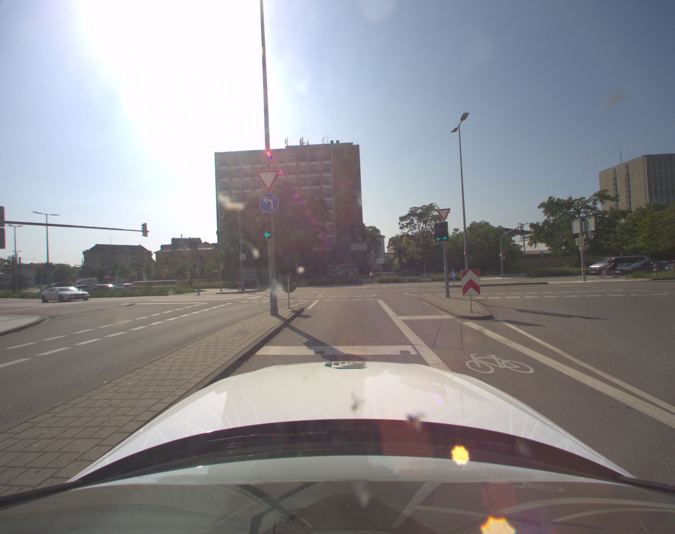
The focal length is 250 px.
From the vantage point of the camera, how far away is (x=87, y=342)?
6.27 m

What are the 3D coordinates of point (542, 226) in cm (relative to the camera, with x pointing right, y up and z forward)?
(3187, 612, 4019)

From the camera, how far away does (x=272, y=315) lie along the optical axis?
25.4ft

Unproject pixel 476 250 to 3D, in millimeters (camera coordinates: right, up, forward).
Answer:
(18810, 2086, 35269)

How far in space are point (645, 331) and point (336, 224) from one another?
70.2 meters

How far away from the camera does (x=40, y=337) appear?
295 inches

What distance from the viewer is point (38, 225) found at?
15.3 meters

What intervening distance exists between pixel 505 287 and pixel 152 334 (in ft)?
58.6

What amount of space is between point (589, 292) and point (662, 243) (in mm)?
51617

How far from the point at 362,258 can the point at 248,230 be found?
87.9ft

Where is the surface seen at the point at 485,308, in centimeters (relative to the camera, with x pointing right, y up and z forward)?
(491, -145, 867)

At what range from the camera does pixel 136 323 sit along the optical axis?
338 inches

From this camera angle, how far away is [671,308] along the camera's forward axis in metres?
7.43

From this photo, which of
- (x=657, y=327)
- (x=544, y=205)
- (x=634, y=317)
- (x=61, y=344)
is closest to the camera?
(x=657, y=327)

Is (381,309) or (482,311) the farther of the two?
(381,309)

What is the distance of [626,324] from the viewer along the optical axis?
5.98 meters

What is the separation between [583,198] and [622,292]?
4099 cm

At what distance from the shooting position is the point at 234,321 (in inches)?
302

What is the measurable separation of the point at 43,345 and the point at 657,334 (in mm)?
13670

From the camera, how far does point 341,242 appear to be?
242 ft

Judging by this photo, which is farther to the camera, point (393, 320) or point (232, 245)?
point (232, 245)

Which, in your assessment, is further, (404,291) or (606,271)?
(606,271)

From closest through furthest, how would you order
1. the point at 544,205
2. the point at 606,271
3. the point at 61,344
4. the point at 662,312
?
1. the point at 61,344
2. the point at 662,312
3. the point at 606,271
4. the point at 544,205
